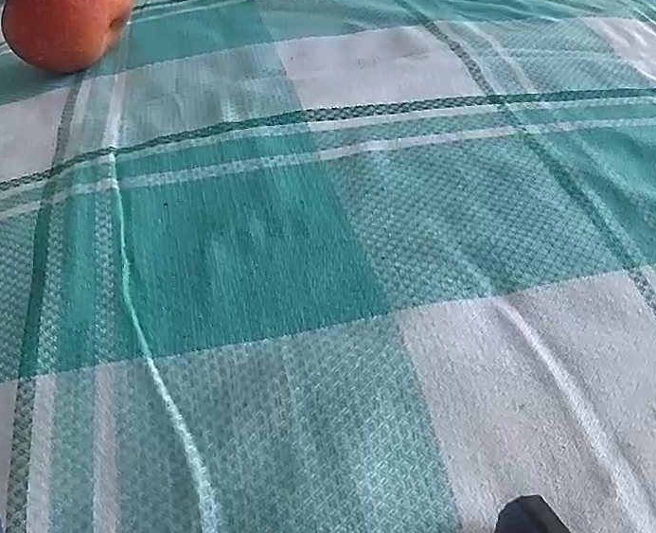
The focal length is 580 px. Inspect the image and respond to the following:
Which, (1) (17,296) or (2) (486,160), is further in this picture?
(2) (486,160)

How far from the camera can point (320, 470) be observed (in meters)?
0.119

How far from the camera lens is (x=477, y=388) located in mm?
133

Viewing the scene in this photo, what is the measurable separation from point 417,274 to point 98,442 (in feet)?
0.308

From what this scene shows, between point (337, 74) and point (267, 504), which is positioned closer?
point (267, 504)

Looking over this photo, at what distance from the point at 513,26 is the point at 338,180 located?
16.8cm

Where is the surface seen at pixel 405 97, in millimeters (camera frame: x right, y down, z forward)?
(32, -68, 227)

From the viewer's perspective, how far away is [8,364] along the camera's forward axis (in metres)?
0.140

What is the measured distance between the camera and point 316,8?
0.301m

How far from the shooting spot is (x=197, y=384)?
135 millimetres

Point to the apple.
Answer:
(66, 5)

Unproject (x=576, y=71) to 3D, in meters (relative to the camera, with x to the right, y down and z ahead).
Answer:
(0.119, -0.093, 0.247)

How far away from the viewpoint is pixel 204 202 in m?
0.184

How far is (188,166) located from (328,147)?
0.049 m

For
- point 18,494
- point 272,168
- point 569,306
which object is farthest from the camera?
point 272,168

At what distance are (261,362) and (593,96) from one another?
7.53 inches

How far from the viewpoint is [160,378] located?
5.36 inches

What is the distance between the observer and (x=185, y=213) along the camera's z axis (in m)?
0.181
